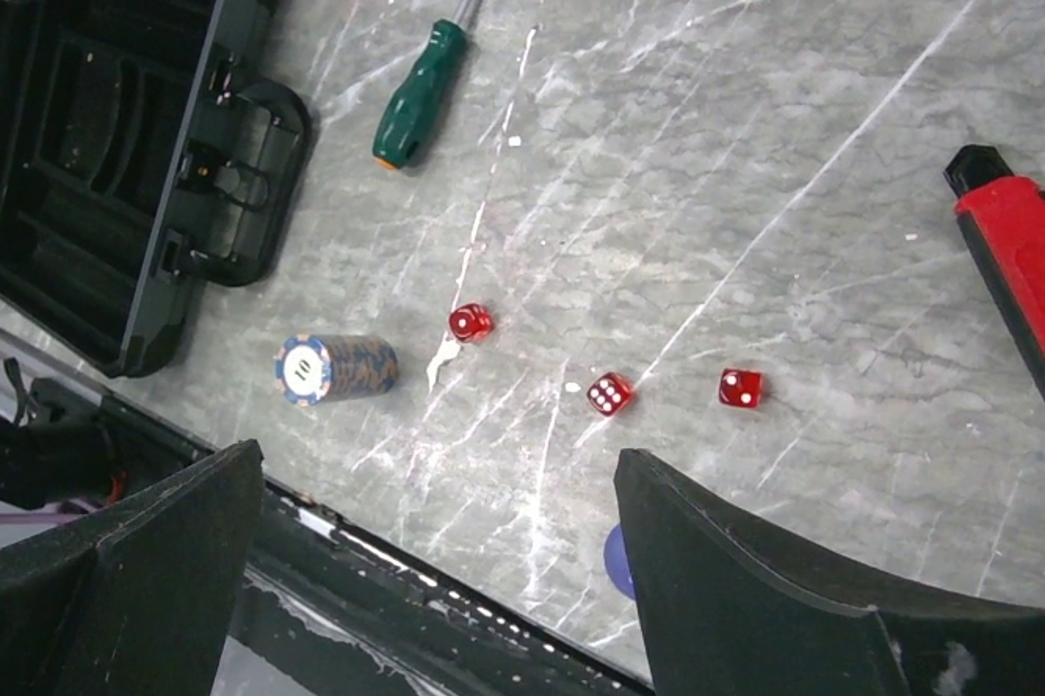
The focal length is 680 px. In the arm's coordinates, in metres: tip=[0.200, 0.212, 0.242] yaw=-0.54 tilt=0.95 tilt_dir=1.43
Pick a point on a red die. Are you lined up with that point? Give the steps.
Red die: pixel (608, 392)
Where the gripper would land, going straight down: (667, 401)
Gap right in the image ≈ -0.025 m
Gap up in the image ≈ 0.005 m
Image right, in the arm's axes = (cos(yaw), sin(yaw)) = (cos(-0.54), sin(-0.54)) = (0.858, -0.514)
Image up, in the arm's axes = (-sin(yaw), cos(yaw)) = (0.514, 0.858)
Move = gap right * image right + gap up * image up = -0.025 * (0.858, -0.514) + 0.005 * (0.514, 0.858) = (-0.019, 0.017) m
Goal = tip + move = (0.200, 0.212) + (-0.019, 0.017) = (0.181, 0.229) m
Length of the move = sqrt((-0.019)^2 + 0.017^2) = 0.025 m
Lined up (within 0.02 m)? 0.025 >= 0.02, so no
